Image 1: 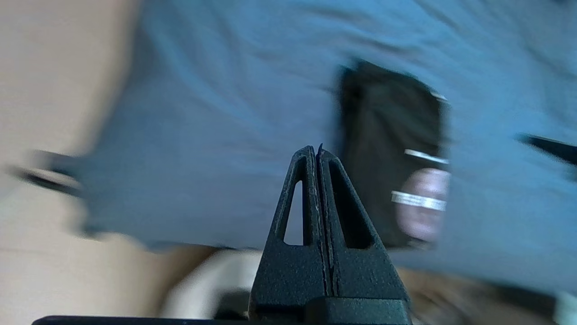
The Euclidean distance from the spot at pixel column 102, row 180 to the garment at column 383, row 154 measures 40.6 centimeters.
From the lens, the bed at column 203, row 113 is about 37.8 centimeters away.
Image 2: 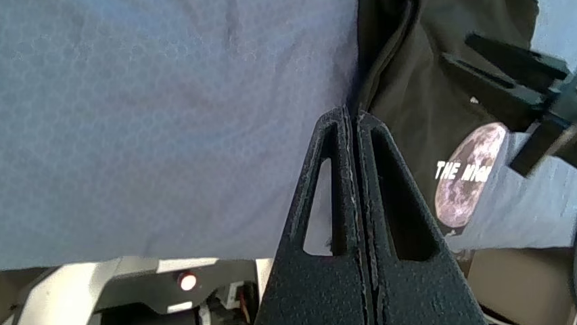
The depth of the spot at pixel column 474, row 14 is 40.8 centimeters.
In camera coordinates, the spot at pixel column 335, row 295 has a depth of 7.6 centimeters.
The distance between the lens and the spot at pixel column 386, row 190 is 10.5 centimeters.
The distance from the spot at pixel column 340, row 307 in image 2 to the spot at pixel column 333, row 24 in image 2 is 28.9 centimeters.
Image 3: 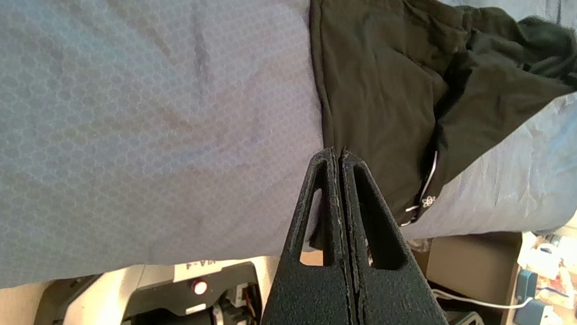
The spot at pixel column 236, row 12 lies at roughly 29.3 centimeters from the camera.
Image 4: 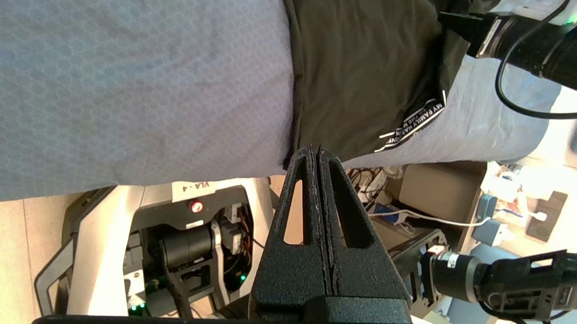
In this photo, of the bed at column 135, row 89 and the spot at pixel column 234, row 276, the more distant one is the spot at pixel column 234, row 276.
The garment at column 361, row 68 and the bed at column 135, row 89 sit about 24.6 centimeters from each other.
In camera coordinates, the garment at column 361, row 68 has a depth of 34.6 centimeters.
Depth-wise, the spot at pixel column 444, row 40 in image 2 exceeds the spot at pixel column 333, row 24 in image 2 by 5.3 centimeters.
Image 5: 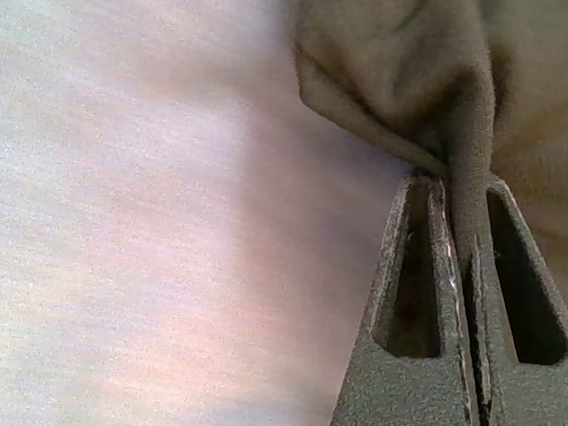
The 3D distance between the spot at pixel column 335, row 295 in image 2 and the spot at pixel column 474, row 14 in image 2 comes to 40.9 centimeters.
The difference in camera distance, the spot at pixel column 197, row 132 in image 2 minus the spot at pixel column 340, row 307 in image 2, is 21.8 centimeters.
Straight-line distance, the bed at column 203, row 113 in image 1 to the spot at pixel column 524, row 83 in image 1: 79.9 centimeters.
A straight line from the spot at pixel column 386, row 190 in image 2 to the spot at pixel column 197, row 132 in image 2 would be 20.8 centimeters long.
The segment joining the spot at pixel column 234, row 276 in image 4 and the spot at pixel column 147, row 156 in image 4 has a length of 66.7 centimeters.
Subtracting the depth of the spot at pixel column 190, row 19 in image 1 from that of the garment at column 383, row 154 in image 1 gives 10.4 centimeters.
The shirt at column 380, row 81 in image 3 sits 38.3 centimeters from the camera.
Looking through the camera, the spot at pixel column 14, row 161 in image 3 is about 21.8 centimeters away.
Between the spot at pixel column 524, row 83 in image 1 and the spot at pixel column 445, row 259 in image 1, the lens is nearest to the spot at pixel column 445, row 259 in image 1.
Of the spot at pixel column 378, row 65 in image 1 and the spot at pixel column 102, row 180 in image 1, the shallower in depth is the spot at pixel column 102, row 180 in image 1.
